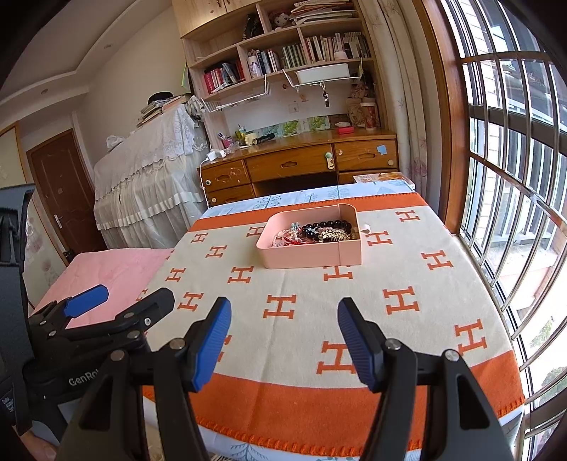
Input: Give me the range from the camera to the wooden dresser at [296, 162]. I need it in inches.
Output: 43.7
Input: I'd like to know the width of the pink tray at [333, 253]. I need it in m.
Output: 0.184
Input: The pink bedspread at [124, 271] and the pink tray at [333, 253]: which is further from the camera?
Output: pink bedspread
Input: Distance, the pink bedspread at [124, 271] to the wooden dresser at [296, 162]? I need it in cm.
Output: 102.7
